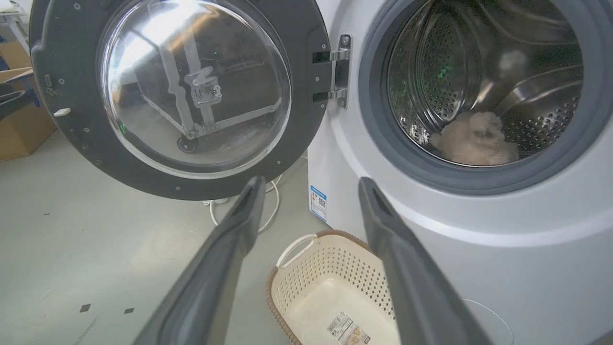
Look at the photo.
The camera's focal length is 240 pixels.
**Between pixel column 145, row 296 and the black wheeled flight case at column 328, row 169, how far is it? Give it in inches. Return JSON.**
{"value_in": null}

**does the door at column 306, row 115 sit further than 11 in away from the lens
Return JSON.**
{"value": true}

